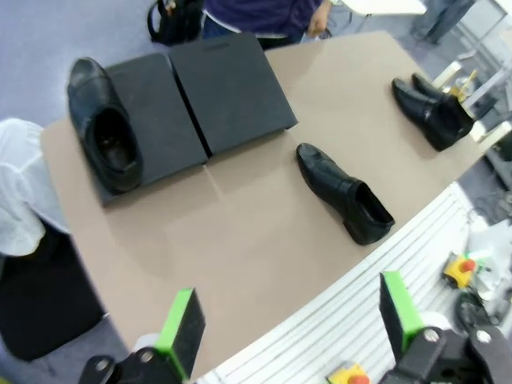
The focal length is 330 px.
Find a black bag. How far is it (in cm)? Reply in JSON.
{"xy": [179, 5], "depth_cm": 164.8}
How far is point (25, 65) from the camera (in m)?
1.53
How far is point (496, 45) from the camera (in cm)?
323.9
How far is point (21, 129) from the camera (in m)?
0.66
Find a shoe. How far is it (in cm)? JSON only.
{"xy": [367, 220], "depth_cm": 64.5}
